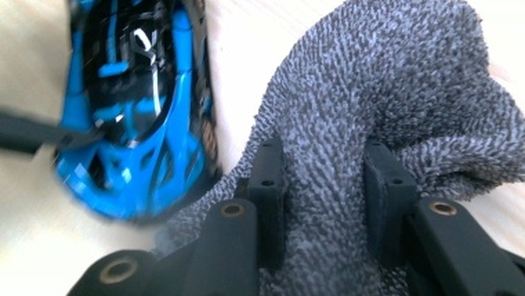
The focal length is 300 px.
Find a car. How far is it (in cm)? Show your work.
Location: (138, 93)
Edges: (65, 99), (212, 99)
Span in the image = 212 − 65 = 147 px
Actual span ≈ 6.7 cm
Depth = focal length × actual span / span in the image = 300 × 6.7 / 147 = 13.7 cm
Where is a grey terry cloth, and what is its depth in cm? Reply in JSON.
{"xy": [382, 78], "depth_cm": 8.5}
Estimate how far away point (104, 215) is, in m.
0.127
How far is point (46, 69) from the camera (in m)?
0.173
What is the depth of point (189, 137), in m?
0.128
